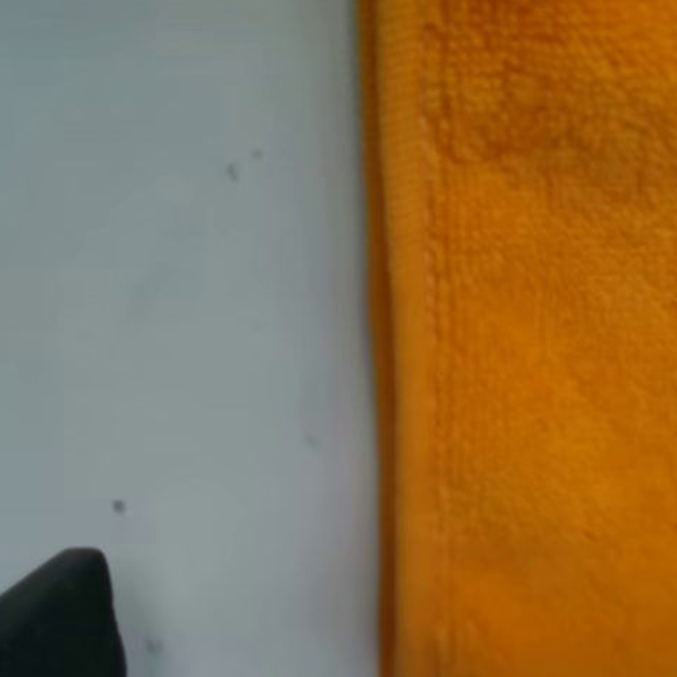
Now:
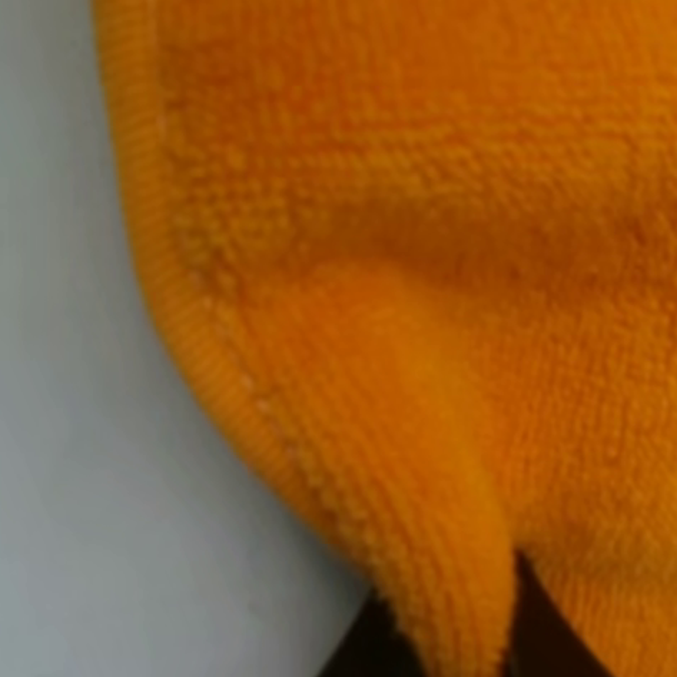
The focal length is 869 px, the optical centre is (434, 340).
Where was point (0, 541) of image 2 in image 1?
[60, 367]
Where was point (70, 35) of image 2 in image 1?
out of view
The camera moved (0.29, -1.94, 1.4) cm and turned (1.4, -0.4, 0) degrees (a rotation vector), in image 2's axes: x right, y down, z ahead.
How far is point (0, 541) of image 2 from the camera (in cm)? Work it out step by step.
In image 1: (60, 367)
Lens distortion: small
Without the rotation = (60, 367) rotated by (-1.4, 0.4, 0) degrees = (67, 388)
Parallax in y = 388 - 541 = -153 px
Pixels from centre = 388 - 340 = 48 px
Depth = (focal length * move down - pixels from centre * move ahead) / parallax = (869 * (-1.94) - 48 * 1.4) / (-153) = (-1685.86 - 67.2) / (-153) = -1753.06 / (-153) = 11.5 cm
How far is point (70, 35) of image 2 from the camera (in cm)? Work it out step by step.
In image 1: out of view, so can't triangulate
Estimated depth: about 9.2 cm
